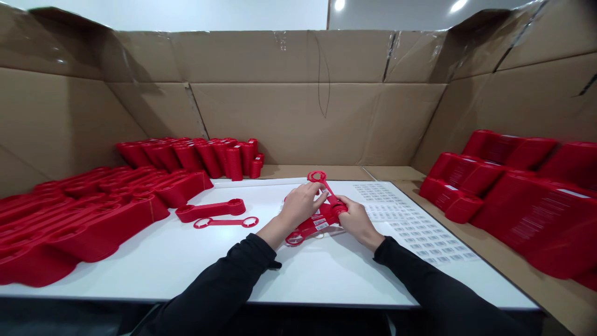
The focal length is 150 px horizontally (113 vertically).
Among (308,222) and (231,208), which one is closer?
(308,222)

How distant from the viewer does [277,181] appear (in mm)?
582

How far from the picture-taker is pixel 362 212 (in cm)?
28.7

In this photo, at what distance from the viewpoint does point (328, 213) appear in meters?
0.313

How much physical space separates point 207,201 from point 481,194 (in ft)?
2.350

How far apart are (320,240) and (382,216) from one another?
181mm

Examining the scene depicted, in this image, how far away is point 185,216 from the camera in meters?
0.363

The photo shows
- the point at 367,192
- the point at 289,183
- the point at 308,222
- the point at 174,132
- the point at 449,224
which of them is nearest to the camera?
the point at 308,222

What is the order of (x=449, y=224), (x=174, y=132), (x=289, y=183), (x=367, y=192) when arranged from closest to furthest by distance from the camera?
(x=449, y=224), (x=367, y=192), (x=289, y=183), (x=174, y=132)

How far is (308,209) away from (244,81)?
2.214ft

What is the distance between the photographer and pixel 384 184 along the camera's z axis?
558 millimetres

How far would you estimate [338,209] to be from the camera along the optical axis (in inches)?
12.32

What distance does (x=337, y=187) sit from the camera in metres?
0.534

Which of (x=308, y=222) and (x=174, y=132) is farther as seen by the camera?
(x=174, y=132)

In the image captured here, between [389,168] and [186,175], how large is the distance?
1.214 metres

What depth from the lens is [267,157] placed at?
72.5 cm

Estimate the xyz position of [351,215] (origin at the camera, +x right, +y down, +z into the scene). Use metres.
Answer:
(0.091, 0.125, 0.284)

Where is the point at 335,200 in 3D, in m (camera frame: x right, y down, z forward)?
(0.072, 0.102, 0.339)

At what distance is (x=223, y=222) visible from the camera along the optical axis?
0.371 m

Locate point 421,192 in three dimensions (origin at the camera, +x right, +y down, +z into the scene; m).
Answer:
(0.379, 0.114, 0.483)

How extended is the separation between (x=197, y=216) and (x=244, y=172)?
27.6 cm

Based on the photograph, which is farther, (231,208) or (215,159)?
(215,159)

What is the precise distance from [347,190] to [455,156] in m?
0.329
